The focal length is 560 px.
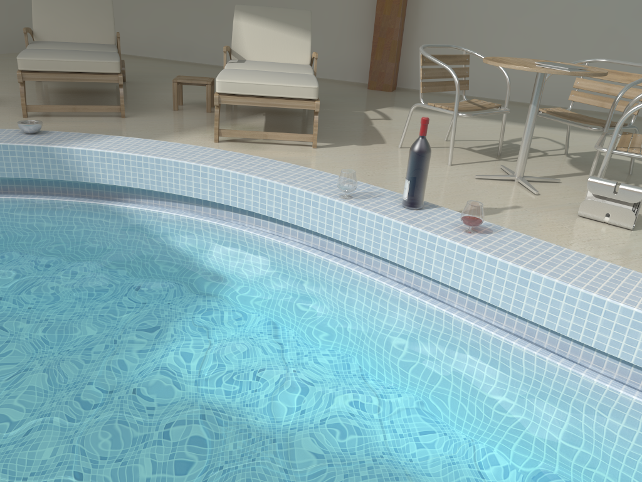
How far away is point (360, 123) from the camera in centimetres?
484

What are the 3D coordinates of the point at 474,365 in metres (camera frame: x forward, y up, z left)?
(2.13, -0.48, -0.59)

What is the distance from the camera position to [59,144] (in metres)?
3.26

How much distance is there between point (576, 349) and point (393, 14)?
5.13 m

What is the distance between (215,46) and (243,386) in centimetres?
648

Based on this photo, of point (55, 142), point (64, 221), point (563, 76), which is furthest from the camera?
point (563, 76)

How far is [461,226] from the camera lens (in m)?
2.53

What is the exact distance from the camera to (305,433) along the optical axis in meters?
1.73

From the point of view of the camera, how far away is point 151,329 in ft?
7.19

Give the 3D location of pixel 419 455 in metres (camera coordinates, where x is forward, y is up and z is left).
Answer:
(1.68, -0.65, -0.30)

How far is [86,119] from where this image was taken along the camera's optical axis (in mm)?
4230

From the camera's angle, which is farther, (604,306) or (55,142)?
(55,142)

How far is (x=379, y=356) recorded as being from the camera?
84.1 inches

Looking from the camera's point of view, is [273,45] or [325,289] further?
[273,45]

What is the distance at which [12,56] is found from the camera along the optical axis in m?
7.08

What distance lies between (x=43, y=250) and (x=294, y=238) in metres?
1.27

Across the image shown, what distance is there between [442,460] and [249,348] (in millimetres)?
819

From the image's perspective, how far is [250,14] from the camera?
5042mm

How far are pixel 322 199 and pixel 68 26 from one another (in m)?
3.80

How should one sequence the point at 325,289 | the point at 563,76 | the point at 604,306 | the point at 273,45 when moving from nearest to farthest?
the point at 604,306 → the point at 325,289 → the point at 273,45 → the point at 563,76

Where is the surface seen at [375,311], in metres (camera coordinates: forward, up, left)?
(2.44, -0.31, -0.24)

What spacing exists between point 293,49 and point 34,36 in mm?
2363

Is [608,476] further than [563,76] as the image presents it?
No
